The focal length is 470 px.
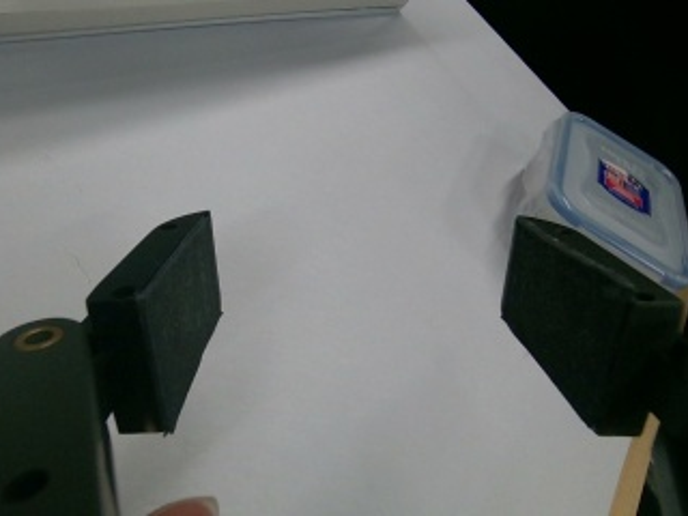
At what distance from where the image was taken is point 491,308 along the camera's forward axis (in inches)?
9.95

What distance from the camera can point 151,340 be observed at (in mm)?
74

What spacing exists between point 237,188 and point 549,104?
369 mm

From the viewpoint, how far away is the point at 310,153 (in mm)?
244

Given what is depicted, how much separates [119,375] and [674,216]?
0.325 metres

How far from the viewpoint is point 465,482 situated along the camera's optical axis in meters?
0.189

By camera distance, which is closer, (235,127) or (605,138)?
(235,127)

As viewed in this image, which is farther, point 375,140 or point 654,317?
point 375,140

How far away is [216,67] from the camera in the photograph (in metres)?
0.242

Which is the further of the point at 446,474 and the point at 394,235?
the point at 394,235

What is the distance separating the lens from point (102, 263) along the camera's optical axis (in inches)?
6.28

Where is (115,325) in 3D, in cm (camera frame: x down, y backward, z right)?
(1.1, -7.2, -3.6)

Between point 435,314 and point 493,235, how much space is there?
87 mm

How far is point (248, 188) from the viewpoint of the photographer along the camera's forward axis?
0.693 feet

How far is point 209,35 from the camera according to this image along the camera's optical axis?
25.2 centimetres

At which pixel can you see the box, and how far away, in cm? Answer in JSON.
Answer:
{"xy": [618, 194], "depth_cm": 27.8}

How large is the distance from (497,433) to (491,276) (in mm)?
90

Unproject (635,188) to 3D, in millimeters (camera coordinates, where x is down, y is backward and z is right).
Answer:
(-43, -291, 179)
